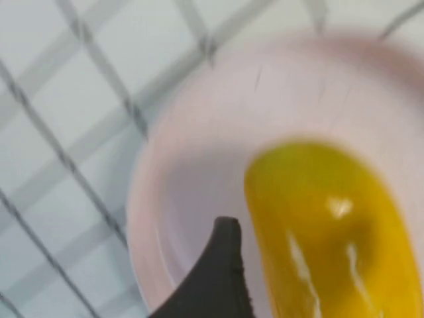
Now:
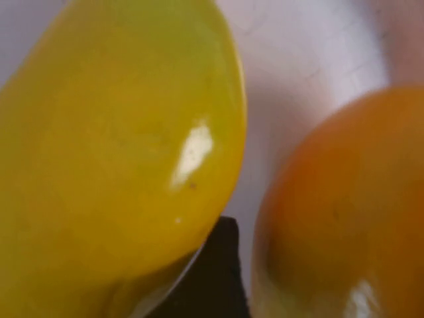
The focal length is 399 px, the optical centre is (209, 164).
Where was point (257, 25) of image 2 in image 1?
[338, 115]
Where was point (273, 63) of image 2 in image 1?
[355, 137]
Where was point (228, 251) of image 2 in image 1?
on the gripper
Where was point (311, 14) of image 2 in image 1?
[376, 101]
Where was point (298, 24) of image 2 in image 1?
[368, 109]
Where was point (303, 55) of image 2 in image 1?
[376, 127]
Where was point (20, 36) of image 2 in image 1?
[195, 149]
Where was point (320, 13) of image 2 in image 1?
[383, 99]
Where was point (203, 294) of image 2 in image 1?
on the gripper
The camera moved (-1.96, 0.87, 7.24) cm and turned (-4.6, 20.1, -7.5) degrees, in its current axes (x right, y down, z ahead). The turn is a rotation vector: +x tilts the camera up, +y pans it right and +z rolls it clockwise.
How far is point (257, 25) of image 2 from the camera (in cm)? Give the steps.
Match in image 1: (338, 115)
Lens distortion: small
Without the rotation = (338, 115) rotated by (4.6, -20.1, 7.5) degrees = (202, 93)
Shift in y = 93 − 25 = 68 px
Pixels from centre = 93 − 164 = -71 px
Depth = (focal length × move down − pixels from centre × move ahead) ÷ shift = (399 × 0.87 − (-71) × 7.24) ÷ 68 = (347.13 − (-514.04)) ÷ 68 = 861.17 ÷ 68 = 12.7 cm
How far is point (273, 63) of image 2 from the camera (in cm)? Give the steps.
Match in image 1: (355, 137)
Lens distortion: small
Without the rotation = (355, 137) rotated by (4.6, -20.1, 7.5) degrees = (214, 116)
Shift in x = 214 − 273 = -59 px
Pixels from centre = 214 − 209 = 5 px
Depth = (focal length × move right − pixels from centre × move ahead) ÷ shift = (399 × (-1.96) − 5 × 7.24) ÷ (-59) = (-782.04 − 36.2) ÷ (-59) = -818.24 ÷ (-59) = 13.9 cm
